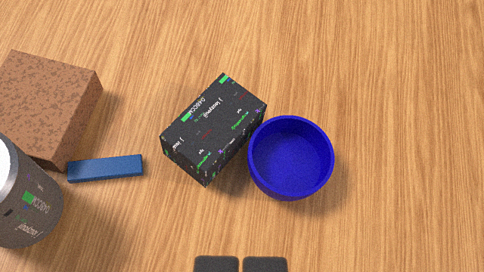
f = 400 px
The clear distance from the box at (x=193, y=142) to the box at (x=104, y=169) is 21 mm.
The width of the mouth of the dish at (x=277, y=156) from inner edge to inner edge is 77 mm.
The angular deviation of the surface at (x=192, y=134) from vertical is 90 deg.
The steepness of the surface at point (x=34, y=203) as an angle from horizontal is 90 deg.
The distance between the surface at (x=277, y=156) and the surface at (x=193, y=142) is 93 mm.
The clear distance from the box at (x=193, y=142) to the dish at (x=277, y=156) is 6 mm.
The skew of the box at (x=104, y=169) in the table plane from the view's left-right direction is 9 deg.
